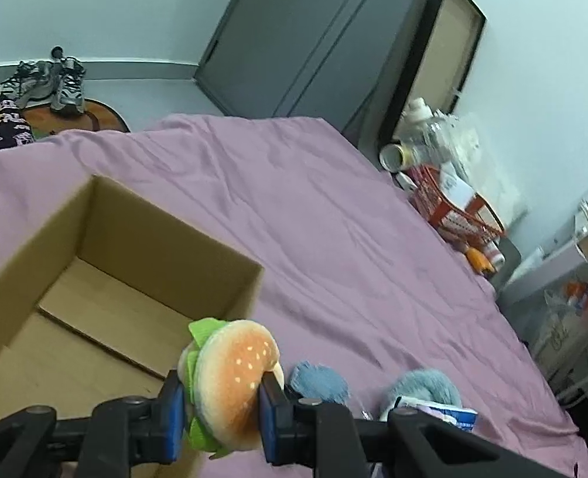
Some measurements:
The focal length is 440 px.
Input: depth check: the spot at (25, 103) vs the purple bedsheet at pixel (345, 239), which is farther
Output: the spot at (25, 103)
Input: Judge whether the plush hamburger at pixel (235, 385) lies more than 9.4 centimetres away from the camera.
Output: yep
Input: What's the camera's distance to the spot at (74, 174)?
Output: about 41.3 centimetres
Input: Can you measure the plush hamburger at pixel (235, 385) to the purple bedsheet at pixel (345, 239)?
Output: about 47.5 centimetres
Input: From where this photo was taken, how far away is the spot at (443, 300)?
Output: about 63.2 centimetres
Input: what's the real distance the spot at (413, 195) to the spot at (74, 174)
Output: about 68.2 centimetres
